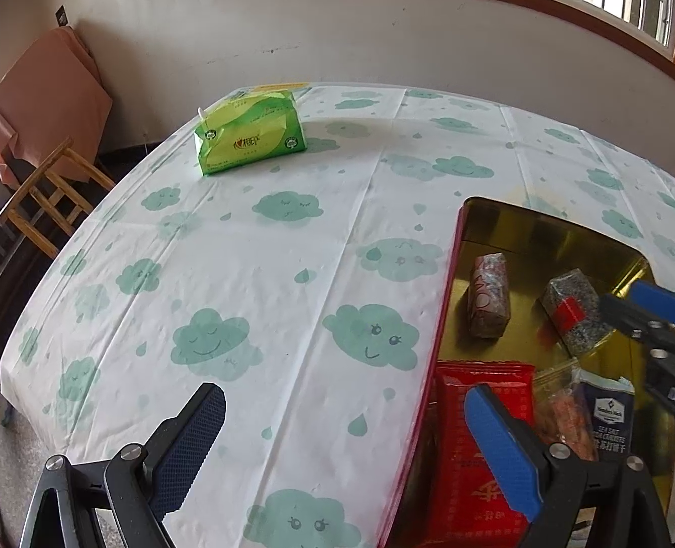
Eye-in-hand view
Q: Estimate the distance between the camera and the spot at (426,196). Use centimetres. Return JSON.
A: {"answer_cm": 28.5}
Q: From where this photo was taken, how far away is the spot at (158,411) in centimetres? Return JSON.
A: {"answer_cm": 18.1}
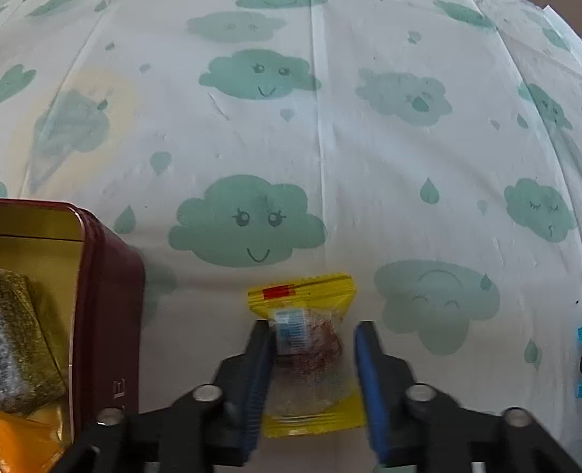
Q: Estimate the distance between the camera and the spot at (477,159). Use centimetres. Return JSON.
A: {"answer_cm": 17.1}
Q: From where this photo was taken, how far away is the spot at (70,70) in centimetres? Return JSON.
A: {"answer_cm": 17.0}
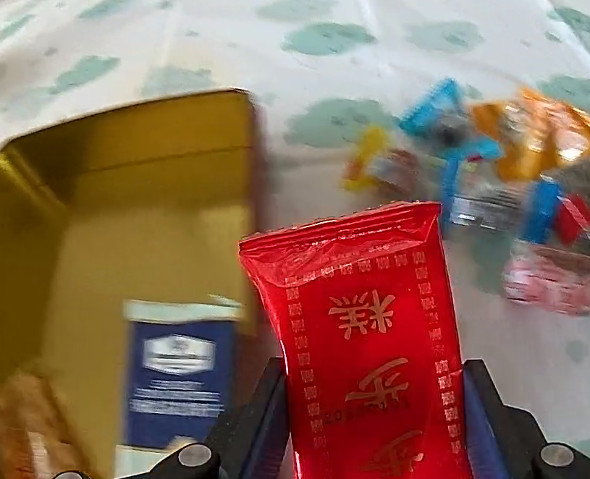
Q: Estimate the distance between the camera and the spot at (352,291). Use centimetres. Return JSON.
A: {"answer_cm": 11.6}
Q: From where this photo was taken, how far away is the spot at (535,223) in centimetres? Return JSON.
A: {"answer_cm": 20.2}
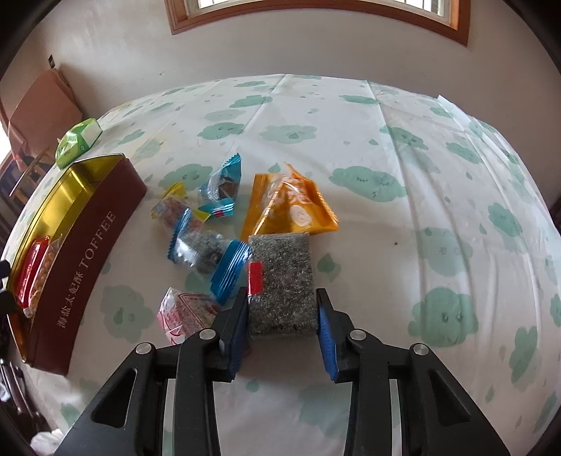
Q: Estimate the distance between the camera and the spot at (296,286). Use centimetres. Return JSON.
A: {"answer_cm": 10.7}
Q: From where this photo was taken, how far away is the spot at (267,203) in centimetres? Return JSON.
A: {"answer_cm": 14.3}
